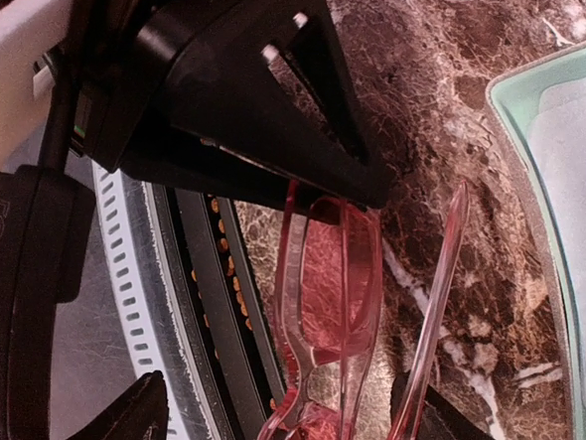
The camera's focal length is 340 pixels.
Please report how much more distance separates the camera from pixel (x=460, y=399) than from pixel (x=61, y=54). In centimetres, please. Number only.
6.0
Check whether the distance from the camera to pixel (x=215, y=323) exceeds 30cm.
nope
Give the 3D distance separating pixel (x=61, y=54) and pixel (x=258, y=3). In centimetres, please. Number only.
4.9
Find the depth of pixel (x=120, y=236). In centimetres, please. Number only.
22.2
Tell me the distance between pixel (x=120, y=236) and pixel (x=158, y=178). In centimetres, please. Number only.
15.3
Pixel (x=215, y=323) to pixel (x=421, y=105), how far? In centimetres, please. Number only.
15.4
